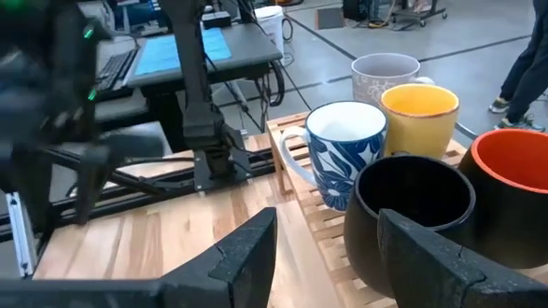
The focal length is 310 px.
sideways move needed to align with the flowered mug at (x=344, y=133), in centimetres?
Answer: Best guess: 3.5 cm to the right.
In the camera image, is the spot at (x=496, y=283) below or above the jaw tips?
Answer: The spot at (x=496, y=283) appears below the jaw tips in the camera image.
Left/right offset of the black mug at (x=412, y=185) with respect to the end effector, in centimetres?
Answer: Estimate: 9.0 cm to the right.
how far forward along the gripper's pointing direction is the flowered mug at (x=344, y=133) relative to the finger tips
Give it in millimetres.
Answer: 213 mm.
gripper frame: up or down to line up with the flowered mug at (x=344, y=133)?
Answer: Go down.
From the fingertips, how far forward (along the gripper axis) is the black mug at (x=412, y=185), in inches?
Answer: Estimated 6.1 in.
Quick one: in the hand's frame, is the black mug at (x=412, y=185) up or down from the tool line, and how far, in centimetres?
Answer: The gripper should go 5.3 cm down.
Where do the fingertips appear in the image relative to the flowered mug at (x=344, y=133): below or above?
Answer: The fingertips appear below the flowered mug at (x=344, y=133) in the image.
